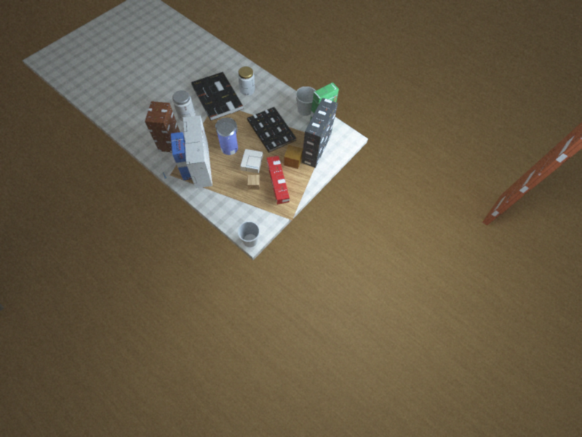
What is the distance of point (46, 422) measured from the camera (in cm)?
181.1

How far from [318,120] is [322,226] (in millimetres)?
1115

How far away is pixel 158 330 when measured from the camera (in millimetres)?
2019

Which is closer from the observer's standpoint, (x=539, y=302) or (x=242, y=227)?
(x=242, y=227)

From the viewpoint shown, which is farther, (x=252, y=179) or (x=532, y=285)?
(x=532, y=285)

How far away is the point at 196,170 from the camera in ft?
4.177

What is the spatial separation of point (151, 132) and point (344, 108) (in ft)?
5.786

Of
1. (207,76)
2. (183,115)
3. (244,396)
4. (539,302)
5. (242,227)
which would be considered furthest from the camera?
(539,302)

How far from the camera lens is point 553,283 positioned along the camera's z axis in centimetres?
221.9

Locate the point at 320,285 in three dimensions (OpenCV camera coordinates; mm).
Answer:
(173, 390, 2162)

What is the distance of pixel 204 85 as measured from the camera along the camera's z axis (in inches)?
61.81

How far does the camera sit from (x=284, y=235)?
2291 millimetres

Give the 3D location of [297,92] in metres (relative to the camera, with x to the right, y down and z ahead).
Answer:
(0.028, -0.508, 1.493)

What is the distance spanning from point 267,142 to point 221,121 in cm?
20.1

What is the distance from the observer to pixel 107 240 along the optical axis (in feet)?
7.329

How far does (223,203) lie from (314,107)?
51.1cm

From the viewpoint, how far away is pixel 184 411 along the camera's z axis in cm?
185.2

